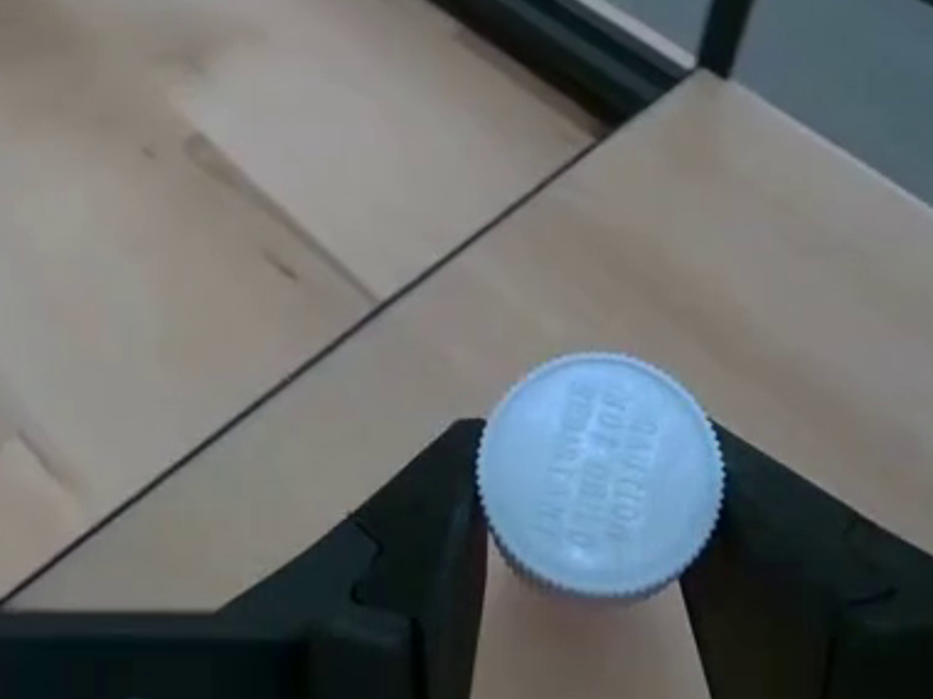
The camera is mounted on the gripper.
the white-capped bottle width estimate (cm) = 2.6
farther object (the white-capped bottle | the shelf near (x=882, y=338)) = shelf
